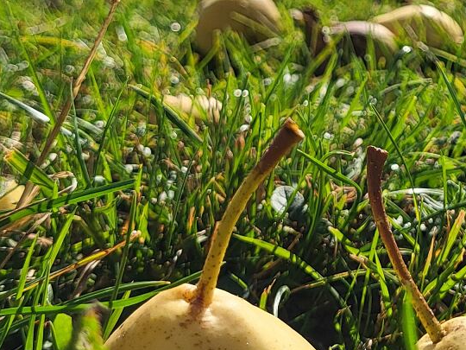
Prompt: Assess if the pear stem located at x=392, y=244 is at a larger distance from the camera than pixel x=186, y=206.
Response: No

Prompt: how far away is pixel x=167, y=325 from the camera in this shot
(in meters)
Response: Estimated at 0.325 meters.

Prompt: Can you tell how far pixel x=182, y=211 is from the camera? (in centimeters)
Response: Its depth is about 44.4 centimeters.

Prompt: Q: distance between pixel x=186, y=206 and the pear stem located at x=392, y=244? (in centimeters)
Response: Estimated: 12.8 centimeters.

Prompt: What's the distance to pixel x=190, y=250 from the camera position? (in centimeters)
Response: About 44.5 centimeters from the camera.

